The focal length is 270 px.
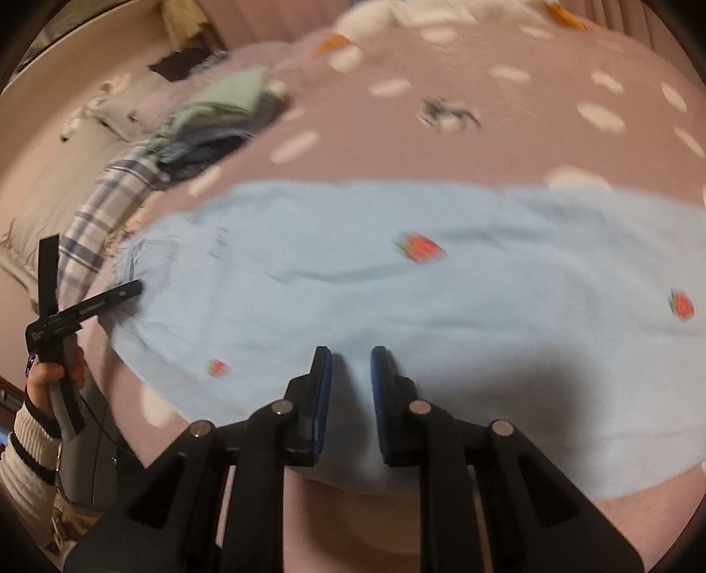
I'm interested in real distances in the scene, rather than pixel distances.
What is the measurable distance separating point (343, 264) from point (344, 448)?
3.91 inches

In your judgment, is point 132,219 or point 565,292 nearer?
point 565,292

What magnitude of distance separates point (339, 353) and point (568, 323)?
112 mm

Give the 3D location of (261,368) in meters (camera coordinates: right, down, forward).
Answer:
(-0.052, 0.046, 0.144)

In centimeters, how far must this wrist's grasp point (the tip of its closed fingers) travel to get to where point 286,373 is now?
3.9

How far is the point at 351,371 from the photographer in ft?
0.410

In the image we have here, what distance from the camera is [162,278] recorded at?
24.1 centimetres

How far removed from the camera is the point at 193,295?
7.98 inches

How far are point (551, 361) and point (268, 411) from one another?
11.3cm

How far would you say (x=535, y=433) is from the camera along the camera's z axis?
0.081 m

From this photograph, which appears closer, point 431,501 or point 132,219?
point 431,501

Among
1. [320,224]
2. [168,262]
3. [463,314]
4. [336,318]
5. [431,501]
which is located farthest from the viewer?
[168,262]

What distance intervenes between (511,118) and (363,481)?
0.308 metres

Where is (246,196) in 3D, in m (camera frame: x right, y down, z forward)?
(-0.096, -0.083, 0.221)

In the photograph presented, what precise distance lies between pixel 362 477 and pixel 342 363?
0.185 ft

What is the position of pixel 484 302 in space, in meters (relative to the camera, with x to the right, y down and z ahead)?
(0.062, 0.006, 0.117)

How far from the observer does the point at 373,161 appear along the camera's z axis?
0.722 feet

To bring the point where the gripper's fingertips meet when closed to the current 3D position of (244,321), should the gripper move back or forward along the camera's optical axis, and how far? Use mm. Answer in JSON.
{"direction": "forward", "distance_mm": 37}

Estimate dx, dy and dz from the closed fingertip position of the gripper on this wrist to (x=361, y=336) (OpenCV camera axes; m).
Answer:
(0.003, -0.013, 0.003)

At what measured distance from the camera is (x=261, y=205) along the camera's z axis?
0.209 meters

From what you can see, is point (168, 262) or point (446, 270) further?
point (168, 262)

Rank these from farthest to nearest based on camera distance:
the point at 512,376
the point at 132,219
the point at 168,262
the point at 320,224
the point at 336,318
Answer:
the point at 132,219
the point at 168,262
the point at 320,224
the point at 336,318
the point at 512,376

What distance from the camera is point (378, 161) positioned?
0.219m

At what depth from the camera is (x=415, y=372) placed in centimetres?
11.4

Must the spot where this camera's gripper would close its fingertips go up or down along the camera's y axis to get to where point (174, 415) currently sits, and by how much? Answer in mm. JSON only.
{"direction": "down", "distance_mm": 55}

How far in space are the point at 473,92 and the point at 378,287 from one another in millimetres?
294

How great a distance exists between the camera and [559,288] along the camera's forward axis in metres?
0.104
